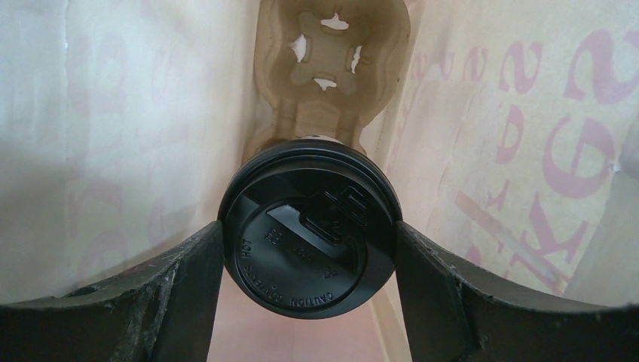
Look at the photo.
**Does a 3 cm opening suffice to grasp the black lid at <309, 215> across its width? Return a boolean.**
false

